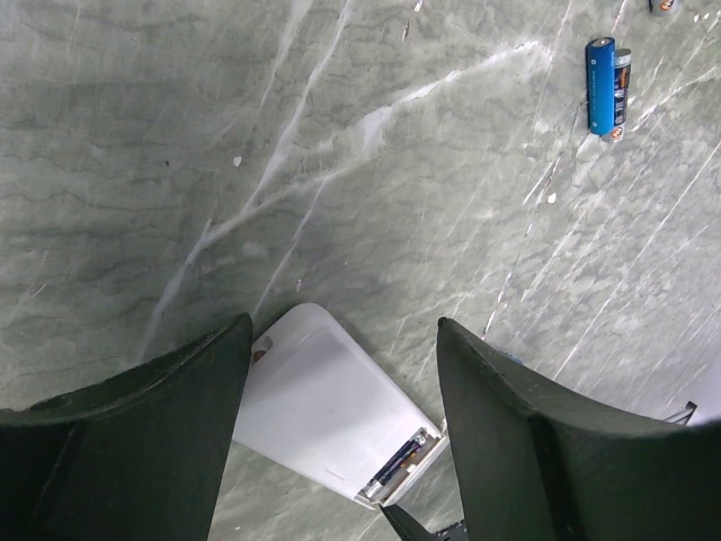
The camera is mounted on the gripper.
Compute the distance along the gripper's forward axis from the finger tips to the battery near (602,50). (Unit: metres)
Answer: ~0.111 m.
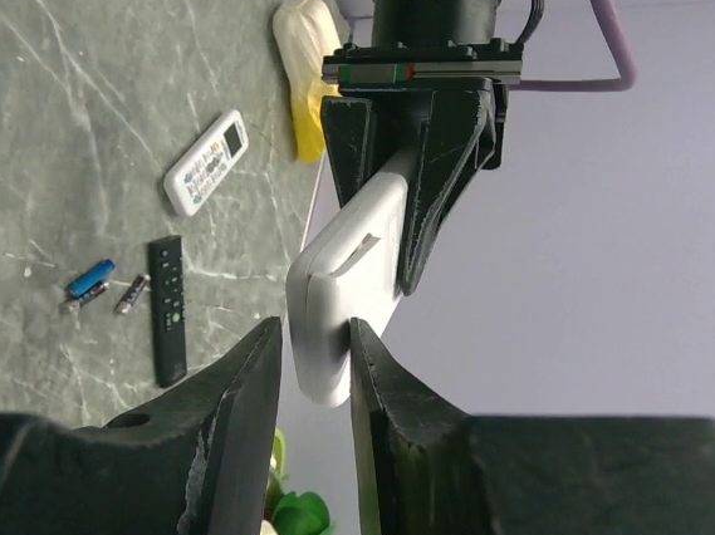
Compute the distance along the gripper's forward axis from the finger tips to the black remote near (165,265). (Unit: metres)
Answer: ~0.218 m.
